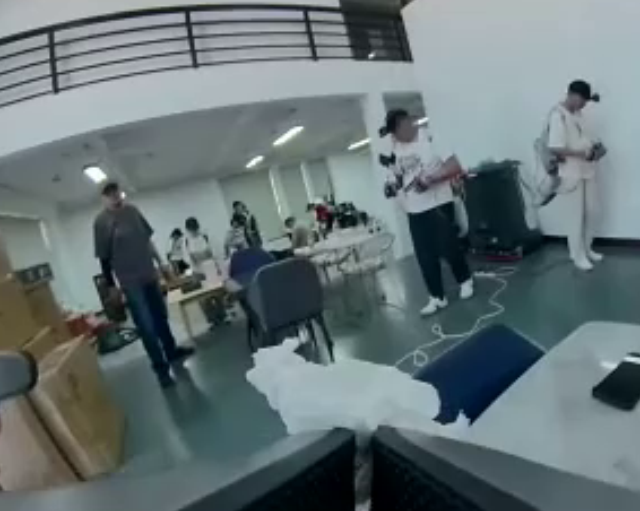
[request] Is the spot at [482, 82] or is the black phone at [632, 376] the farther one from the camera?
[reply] spot at [482, 82]
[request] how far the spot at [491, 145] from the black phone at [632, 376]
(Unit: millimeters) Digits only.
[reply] 3885
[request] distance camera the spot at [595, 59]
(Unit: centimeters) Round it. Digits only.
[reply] 228
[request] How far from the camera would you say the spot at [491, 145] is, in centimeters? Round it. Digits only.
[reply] 363
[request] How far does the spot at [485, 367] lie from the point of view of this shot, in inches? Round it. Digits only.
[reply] 22
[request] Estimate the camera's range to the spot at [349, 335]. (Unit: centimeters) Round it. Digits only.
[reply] 256
